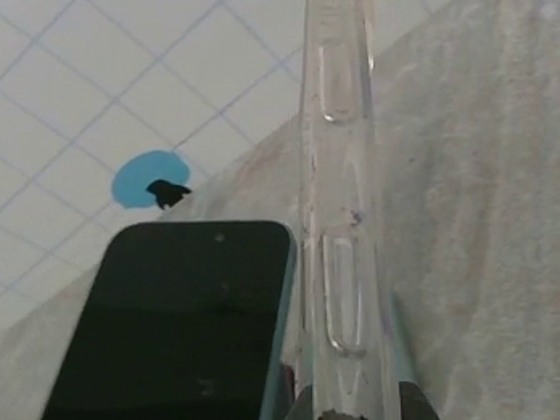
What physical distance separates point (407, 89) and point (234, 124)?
0.633 ft

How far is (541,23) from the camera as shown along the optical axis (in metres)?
0.406

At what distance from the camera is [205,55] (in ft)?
1.815

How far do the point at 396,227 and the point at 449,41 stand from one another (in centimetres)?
16.5

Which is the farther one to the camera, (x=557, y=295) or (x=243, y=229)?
(x=557, y=295)

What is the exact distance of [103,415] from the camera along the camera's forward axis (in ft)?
0.640

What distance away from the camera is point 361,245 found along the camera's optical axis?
0.321ft

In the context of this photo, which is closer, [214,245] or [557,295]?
[214,245]

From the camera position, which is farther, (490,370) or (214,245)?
(490,370)

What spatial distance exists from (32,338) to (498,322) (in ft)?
1.815

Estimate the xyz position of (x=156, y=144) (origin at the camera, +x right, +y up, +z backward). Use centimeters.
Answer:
(-11.6, 6.3, -61.7)

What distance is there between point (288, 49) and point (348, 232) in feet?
1.557

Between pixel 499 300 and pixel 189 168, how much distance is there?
1.278ft

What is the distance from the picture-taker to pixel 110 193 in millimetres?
659

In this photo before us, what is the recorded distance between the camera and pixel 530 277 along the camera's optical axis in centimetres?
31.3

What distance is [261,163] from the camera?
570 millimetres

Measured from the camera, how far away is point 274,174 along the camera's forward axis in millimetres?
543

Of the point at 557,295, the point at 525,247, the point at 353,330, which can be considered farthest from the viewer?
the point at 525,247

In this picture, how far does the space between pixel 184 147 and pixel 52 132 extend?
120 millimetres

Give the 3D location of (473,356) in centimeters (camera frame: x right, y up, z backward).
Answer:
(9.8, -7.4, -31.3)

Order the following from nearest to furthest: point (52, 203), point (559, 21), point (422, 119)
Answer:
point (559, 21)
point (422, 119)
point (52, 203)

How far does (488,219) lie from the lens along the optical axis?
13.86 inches

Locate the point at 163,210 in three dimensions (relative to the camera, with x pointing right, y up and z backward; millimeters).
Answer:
(-120, 0, -676)
